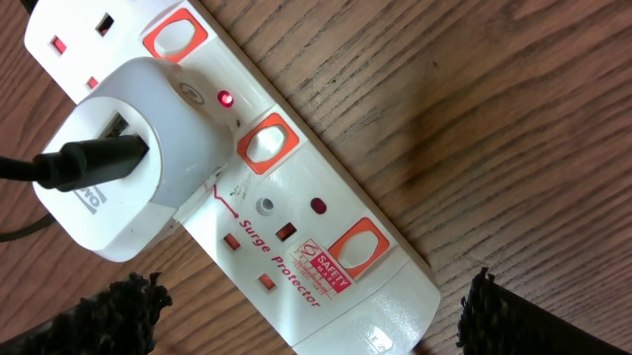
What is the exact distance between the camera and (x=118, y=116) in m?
0.093

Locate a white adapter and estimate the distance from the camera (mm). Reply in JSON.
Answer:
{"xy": [134, 177], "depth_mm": 95}

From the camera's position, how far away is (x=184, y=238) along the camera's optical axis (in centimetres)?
16.8

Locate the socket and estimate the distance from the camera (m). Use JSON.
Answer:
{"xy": [296, 237], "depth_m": 0.127}

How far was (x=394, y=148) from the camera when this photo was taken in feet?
0.451

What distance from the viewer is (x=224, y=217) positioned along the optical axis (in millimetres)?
131

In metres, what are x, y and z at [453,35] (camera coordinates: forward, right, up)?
(0.125, 0.055, 0.055)

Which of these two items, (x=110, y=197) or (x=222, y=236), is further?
(x=222, y=236)

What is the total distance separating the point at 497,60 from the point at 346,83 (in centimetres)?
5.9

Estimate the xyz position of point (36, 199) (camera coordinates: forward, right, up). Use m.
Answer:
(0.182, -0.159, -0.014)

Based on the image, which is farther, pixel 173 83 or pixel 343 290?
pixel 343 290

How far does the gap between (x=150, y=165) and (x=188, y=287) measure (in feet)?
0.347

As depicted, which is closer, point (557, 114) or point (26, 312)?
point (557, 114)

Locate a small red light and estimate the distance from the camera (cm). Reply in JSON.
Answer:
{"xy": [226, 99], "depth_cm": 12.2}

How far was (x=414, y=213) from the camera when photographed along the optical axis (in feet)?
0.465

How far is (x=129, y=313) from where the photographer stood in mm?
80

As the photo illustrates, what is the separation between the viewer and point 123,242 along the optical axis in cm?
10.7

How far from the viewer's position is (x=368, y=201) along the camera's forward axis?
13.4cm

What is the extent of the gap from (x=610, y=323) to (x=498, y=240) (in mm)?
59

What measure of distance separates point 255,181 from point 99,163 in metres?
0.055
